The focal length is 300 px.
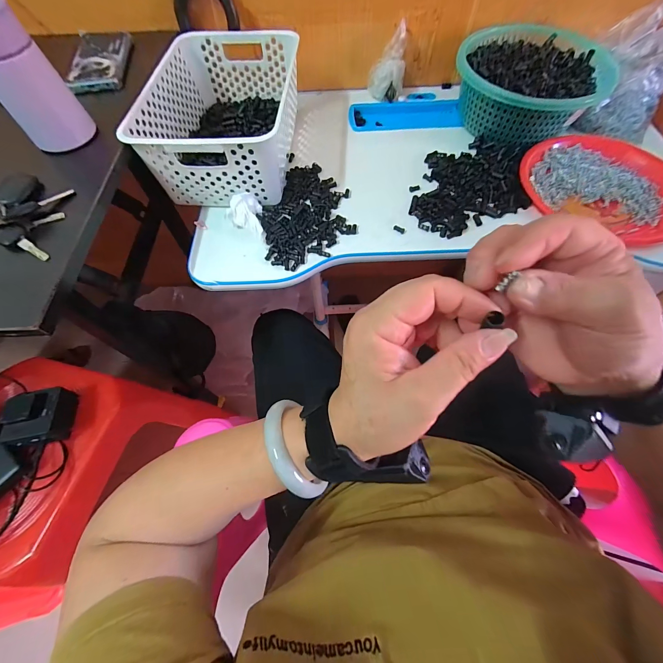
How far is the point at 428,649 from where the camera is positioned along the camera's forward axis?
7.80 inches

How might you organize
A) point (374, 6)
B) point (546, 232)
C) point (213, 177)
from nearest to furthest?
point (546, 232) < point (213, 177) < point (374, 6)

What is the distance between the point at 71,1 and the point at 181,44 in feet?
0.932

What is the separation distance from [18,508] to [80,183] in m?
0.487

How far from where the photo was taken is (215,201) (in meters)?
0.459

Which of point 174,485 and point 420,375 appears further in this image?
point 174,485

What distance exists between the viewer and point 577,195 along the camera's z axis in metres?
0.454

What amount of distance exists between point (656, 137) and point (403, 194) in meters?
0.480

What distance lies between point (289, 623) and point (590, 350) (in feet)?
0.839

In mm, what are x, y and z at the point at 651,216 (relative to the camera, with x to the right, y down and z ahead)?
(460, -165, 430)

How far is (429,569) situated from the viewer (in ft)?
0.739

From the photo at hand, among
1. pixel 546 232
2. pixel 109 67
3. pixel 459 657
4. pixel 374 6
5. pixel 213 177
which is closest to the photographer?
pixel 546 232

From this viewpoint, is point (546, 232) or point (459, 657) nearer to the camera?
point (546, 232)

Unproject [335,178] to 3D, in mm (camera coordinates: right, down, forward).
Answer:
(6, -255, 499)

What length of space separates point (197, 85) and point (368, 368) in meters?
0.678

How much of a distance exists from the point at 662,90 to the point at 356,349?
0.761 meters

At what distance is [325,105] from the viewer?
618mm

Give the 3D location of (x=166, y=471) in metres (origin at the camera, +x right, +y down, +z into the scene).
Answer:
(-0.129, 0.109, 0.234)

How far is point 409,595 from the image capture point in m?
0.217

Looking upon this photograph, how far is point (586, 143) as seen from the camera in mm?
495

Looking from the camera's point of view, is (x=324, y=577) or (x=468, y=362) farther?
(x=324, y=577)

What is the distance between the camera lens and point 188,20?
0.528 m

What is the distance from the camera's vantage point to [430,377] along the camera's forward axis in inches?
5.86
